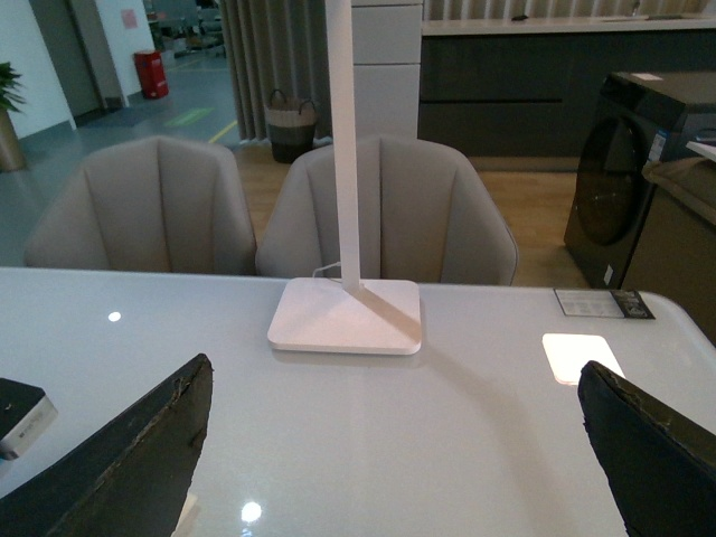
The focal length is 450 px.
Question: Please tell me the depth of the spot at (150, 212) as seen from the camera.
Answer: Around 97.1 cm

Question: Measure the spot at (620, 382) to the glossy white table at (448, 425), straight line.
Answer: Around 49.1 cm

